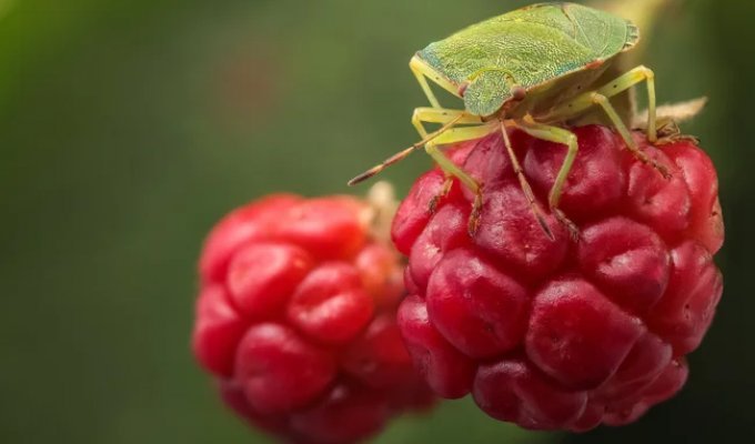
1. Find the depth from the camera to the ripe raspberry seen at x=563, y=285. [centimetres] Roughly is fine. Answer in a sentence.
Its depth is about 8 cm.
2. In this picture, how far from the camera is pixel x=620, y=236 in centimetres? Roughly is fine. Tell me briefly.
Looks like 8 cm.
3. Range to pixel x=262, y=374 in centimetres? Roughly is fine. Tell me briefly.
Somewhere near 9 cm.
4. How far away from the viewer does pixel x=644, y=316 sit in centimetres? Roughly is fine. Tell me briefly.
About 8 cm from the camera.
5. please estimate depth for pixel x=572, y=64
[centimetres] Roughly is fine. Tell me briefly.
Roughly 8 cm.
